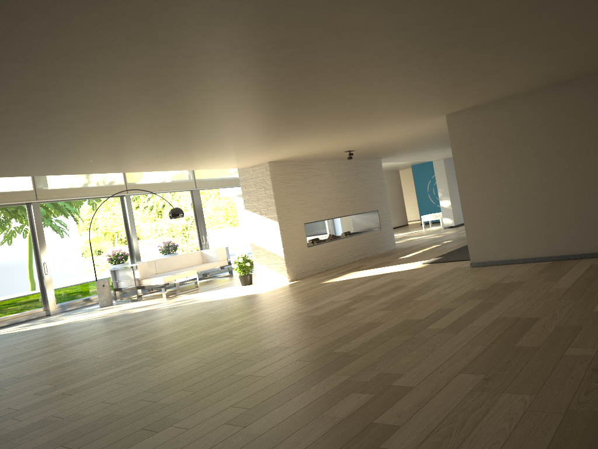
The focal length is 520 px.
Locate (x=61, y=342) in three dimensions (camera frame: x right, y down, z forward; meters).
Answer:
(-2.84, 1.48, 6.18)

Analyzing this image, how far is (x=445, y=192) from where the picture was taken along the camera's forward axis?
14519mm

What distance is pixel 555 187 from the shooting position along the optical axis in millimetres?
5861

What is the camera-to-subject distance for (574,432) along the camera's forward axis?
6.40ft

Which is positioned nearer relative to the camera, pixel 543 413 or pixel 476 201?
pixel 543 413

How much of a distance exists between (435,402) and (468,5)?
2.07 m

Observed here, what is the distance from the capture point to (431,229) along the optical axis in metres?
15.5

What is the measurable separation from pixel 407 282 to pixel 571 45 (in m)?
3.14

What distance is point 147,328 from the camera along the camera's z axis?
6074 mm

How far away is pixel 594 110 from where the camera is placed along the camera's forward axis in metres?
5.55

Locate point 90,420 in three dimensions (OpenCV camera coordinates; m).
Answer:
(-1.23, 1.20, 3.06)

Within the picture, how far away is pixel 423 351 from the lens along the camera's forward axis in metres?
3.32

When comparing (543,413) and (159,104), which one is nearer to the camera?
(543,413)

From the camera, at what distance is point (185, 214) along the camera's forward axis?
12019 mm

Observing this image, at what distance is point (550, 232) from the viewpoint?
5937 millimetres

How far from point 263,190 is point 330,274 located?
175 centimetres

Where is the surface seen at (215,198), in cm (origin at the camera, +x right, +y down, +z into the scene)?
(-207, -48, 1282)

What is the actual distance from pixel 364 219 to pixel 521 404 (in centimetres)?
879

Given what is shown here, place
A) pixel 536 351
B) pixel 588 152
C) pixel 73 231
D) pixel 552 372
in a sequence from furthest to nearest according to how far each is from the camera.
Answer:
pixel 73 231, pixel 588 152, pixel 536 351, pixel 552 372

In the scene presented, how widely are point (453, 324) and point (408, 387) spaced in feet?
4.22

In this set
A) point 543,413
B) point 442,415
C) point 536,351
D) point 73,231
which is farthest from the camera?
point 73,231

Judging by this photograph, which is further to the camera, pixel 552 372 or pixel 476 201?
pixel 476 201

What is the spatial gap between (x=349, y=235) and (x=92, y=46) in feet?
26.7
